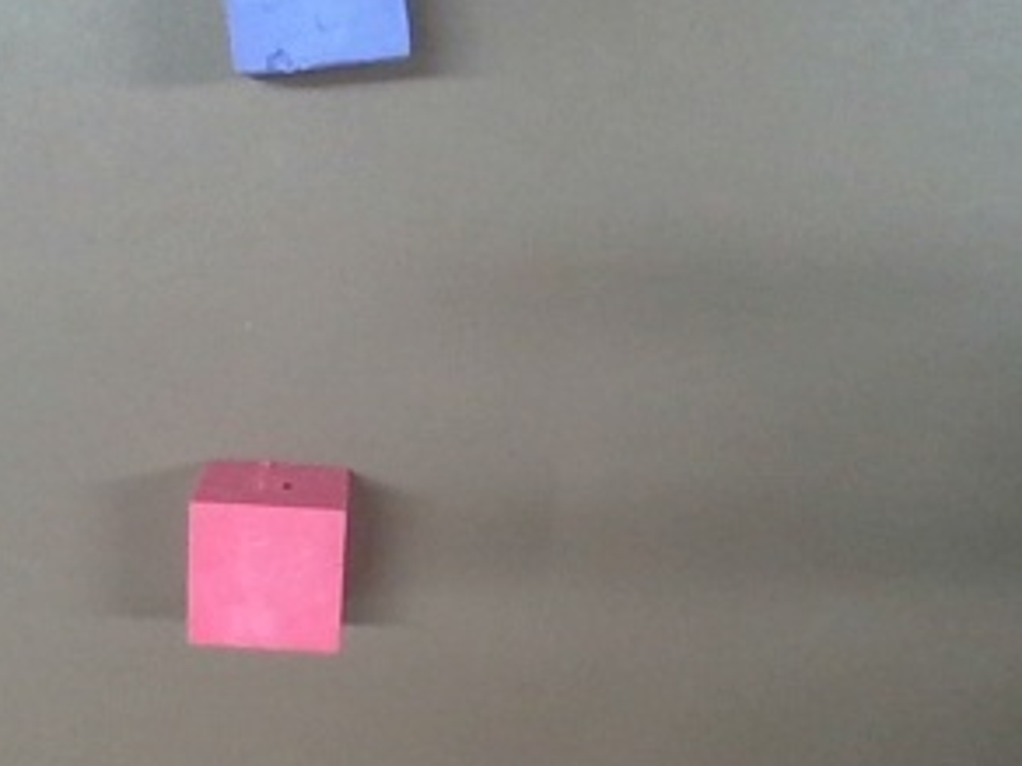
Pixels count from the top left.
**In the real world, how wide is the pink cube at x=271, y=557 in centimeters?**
6.2 cm.

